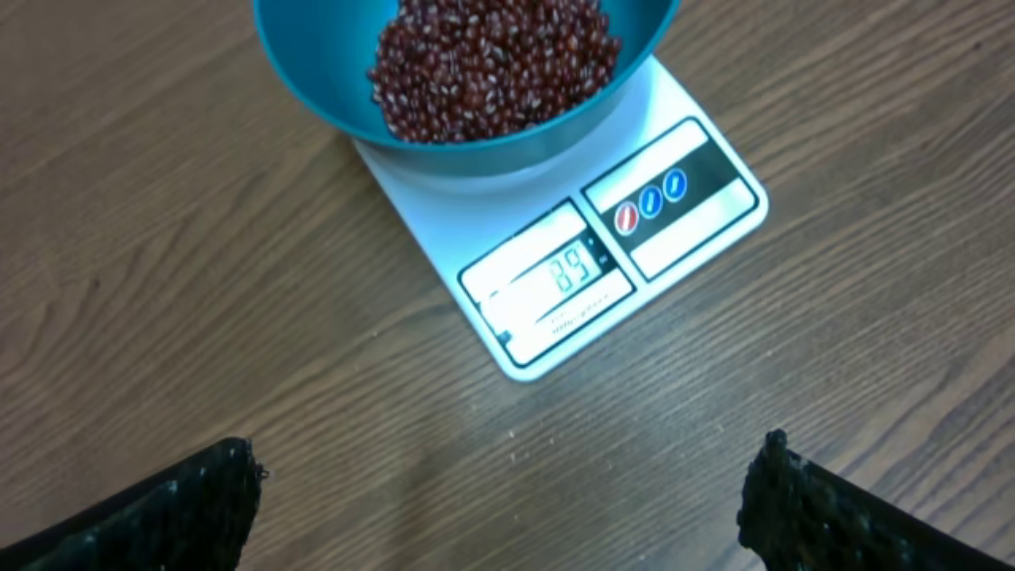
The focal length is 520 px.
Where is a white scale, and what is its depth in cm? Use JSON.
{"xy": [559, 240], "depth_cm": 24.8}
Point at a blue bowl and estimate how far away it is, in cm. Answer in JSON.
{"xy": [319, 32], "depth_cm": 22.9}
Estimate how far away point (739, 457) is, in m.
0.23
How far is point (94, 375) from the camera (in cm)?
28.5
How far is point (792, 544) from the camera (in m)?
0.08
